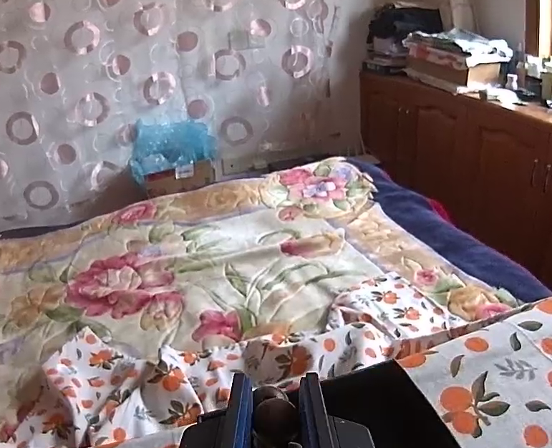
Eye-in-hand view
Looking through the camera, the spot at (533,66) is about 151.4 cm away.
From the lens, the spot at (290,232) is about 113.4 cm away.
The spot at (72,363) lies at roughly 69.3 cm from the camera.
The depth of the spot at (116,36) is 167.6 cm.
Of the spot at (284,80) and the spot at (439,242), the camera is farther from the spot at (284,80).
